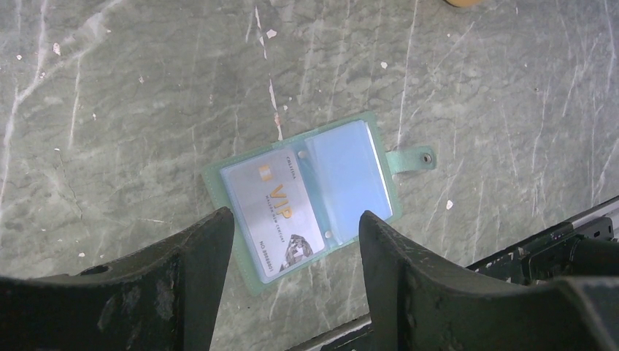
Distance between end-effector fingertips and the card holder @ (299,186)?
4.1 inches in a straight line.
